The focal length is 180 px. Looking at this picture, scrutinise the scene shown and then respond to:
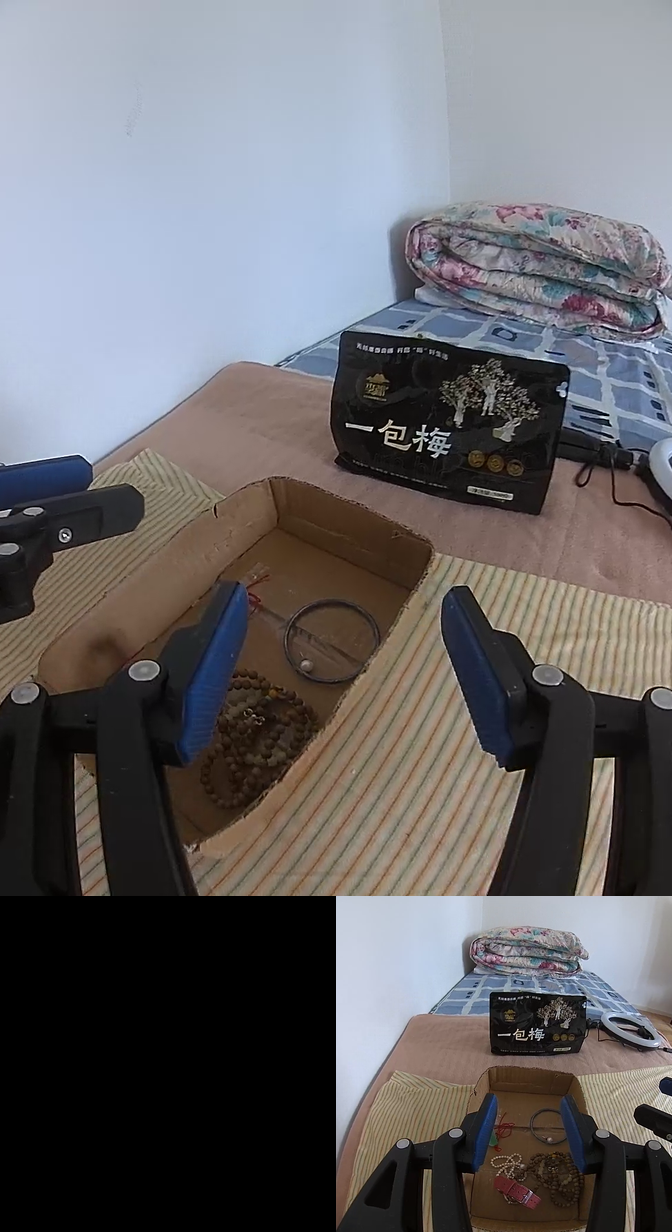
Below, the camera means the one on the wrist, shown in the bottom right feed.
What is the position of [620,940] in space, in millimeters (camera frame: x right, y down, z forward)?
(1024, -1127, 1113)

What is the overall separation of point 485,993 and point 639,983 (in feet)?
5.389

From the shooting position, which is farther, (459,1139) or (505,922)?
(505,922)

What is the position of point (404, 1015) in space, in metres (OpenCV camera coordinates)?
(-0.324, -0.146, 0.505)

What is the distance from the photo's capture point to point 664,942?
0.970 metres

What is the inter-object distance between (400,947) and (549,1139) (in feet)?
2.001

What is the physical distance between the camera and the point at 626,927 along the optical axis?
3.322 feet

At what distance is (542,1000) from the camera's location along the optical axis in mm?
389

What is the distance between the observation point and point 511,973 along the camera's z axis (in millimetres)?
1034

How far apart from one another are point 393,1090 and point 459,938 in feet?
2.911

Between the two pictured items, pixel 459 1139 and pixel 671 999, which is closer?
pixel 459 1139

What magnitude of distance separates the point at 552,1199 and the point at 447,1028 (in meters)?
0.500

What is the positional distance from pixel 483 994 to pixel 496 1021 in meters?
0.438

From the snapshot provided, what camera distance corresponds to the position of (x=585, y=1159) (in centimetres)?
6.2

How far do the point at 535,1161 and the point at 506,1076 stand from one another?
15.9 centimetres

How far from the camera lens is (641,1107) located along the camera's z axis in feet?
0.352

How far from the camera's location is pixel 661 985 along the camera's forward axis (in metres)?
1.290

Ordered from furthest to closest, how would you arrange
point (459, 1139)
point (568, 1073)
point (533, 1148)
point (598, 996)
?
point (598, 996)
point (568, 1073)
point (533, 1148)
point (459, 1139)

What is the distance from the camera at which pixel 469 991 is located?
819mm

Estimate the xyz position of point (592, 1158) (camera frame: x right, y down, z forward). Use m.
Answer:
(0.035, 0.040, 0.062)

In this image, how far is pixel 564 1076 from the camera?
0.313 meters

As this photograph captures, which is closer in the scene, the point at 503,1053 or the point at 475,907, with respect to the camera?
the point at 503,1053

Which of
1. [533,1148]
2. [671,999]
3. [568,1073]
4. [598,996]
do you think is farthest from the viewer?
[671,999]
